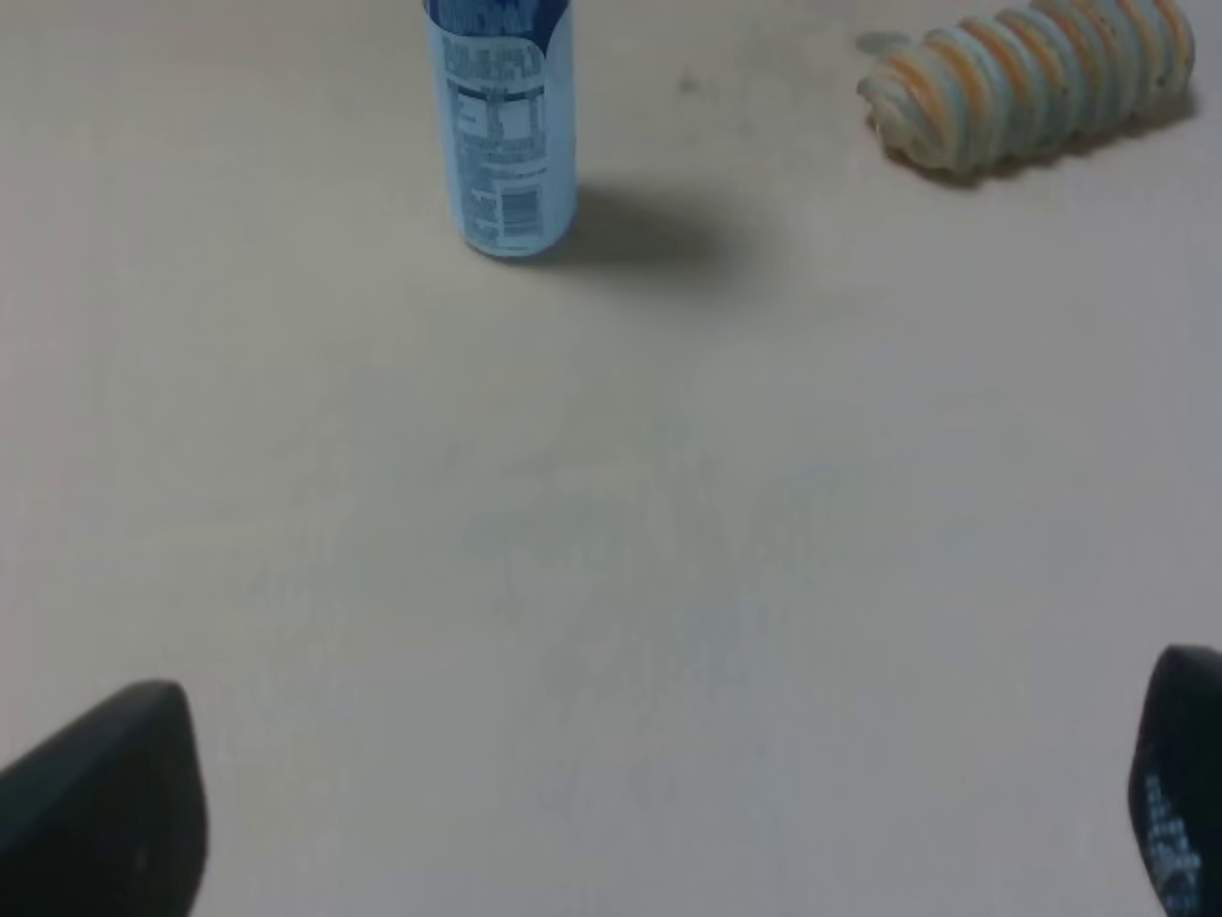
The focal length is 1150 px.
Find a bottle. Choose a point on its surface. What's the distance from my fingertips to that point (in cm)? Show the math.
Where the fingertips would meet: at (653, 748), depth ≈ 12.4 cm
Bottle: at (503, 52), depth ≈ 36.8 cm
Forward = object depth - fingertip depth = 36.8 - 12.4 = 24.4 cm
Right of the fingertips ≈ -4.1 cm
Down from the fingertips ≈ -16.0 cm
Straight-line distance = sqrt(forward^2 + right^2 + down^2) = sqrt(24.4^2 + (-4.1)^2 + (-16.0)^2) = 29.5 cm
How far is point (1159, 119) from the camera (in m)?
0.51
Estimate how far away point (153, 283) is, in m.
0.43
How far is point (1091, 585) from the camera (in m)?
0.39
